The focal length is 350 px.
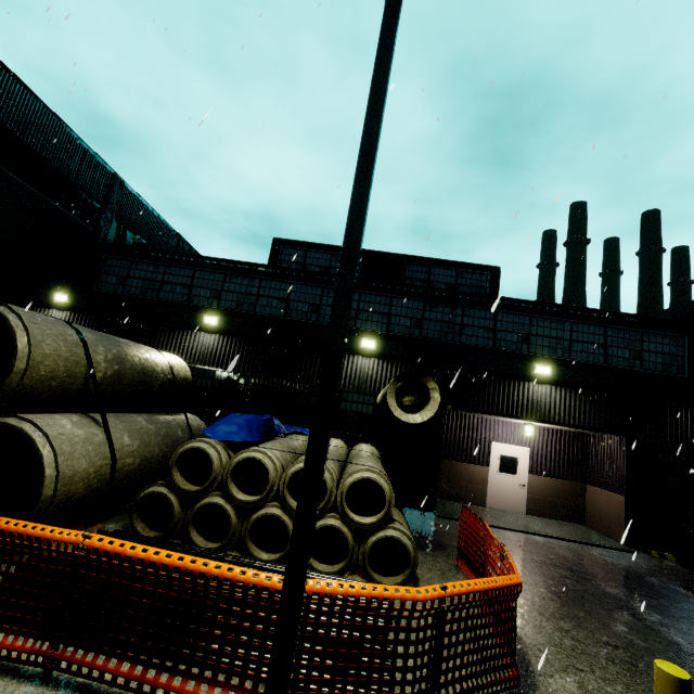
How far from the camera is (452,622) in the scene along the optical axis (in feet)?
11.9

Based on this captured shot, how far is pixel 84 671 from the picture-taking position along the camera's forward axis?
3377mm

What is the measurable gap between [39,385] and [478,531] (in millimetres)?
8367

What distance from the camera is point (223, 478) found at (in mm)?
6574

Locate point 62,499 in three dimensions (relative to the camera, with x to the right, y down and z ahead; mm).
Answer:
(-4416, 2363, 5383)

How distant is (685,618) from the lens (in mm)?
6727

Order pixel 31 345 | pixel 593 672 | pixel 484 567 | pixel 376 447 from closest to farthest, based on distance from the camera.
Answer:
pixel 593 672 → pixel 31 345 → pixel 484 567 → pixel 376 447

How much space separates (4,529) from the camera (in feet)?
11.2

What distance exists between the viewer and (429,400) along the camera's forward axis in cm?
721

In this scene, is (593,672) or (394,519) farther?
(394,519)

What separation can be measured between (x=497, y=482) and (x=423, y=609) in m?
11.7

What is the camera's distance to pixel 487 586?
3863 millimetres

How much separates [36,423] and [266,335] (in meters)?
7.86

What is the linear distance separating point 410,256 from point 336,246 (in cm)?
355

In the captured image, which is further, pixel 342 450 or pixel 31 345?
pixel 342 450

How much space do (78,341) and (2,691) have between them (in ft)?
17.6

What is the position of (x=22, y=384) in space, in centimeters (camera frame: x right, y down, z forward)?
(-525, 61, 561)

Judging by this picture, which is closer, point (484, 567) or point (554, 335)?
point (484, 567)

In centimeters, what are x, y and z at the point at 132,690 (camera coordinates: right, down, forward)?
(-191, 307, 310)

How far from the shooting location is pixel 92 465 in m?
5.95

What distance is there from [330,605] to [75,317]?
14.9 m

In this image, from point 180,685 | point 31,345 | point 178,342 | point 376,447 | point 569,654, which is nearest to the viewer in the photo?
point 180,685

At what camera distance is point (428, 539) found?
8852 mm
